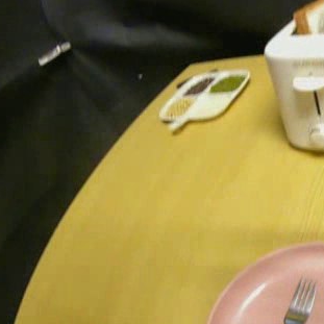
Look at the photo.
- how far away is point column 144, row 98 from the fork at column 297, row 308
A rough figure will do. Reply in plain English.
- About 35 inches, straight-line.
- Which is nearest the camera out of the fork at column 297, row 308 and the small sectioned tray at column 204, row 95? Reply in plain English.
- The fork, it seems.
- Is the camera closer to point column 110, row 226 than to the pink plate at column 251, row 307? (yes/no)
- No
- Tell me the distance between the camera and point column 277, row 225. A rough figure will do. Reply in plain English.
- I'd say 14 inches.
